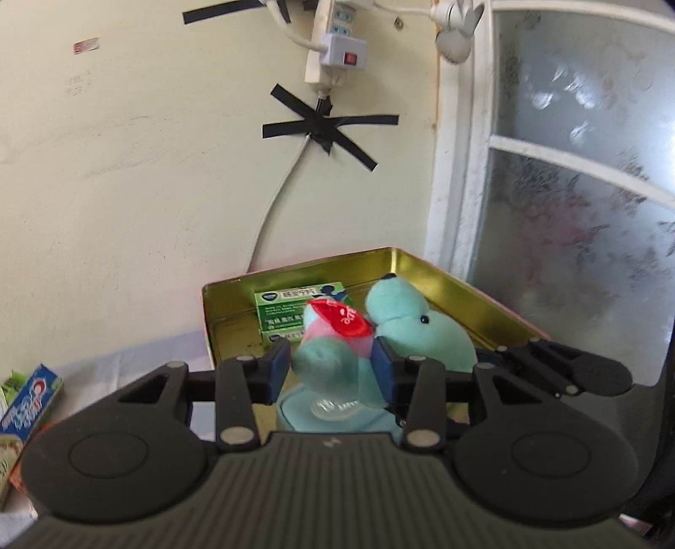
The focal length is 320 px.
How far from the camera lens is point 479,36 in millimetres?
406

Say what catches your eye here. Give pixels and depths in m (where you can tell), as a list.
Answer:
- teal plush toy (416, 334): 0.144 m
- green box (295, 311)
- open pink biscuit tin (473, 300): 0.363 m

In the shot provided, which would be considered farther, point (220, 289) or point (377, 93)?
point (377, 93)

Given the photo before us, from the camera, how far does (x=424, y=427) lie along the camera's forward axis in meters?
0.06

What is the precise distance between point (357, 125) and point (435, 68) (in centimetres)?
21.9

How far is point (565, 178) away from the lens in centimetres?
38.6

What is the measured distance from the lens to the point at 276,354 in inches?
4.60

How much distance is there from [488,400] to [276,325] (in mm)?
322

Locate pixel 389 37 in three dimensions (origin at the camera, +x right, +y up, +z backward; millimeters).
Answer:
(95, 374, -395)

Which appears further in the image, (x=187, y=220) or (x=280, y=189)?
(x=280, y=189)

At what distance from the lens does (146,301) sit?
1.190ft

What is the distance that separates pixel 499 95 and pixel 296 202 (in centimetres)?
41.3

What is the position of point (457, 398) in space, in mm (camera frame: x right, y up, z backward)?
(41, -41, -90)

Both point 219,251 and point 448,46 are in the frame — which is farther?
point 219,251

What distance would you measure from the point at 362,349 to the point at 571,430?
0.10 m

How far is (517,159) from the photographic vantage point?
0.46 m

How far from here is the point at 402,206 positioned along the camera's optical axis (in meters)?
0.55

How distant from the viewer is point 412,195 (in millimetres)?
553
